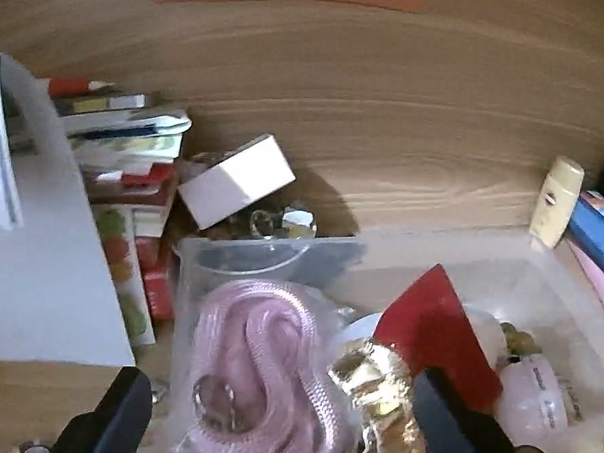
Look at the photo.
the white box width (real) = 3.2 cm
nearer item, the white box vs the gold ribbon = the gold ribbon
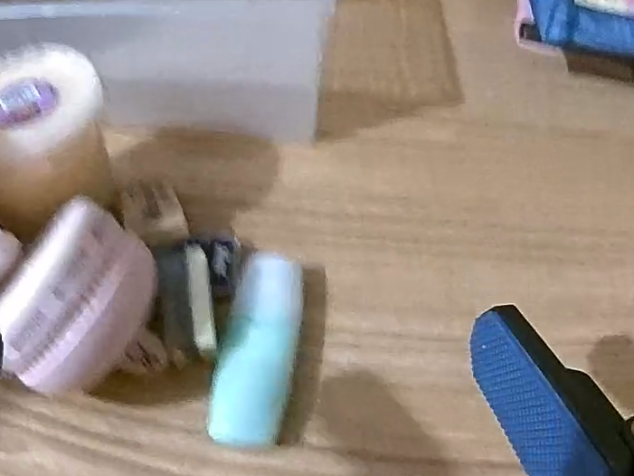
the pink round tin width (real) = 3.9 cm
nearer item, the pink round tin vs the beige jar = the pink round tin
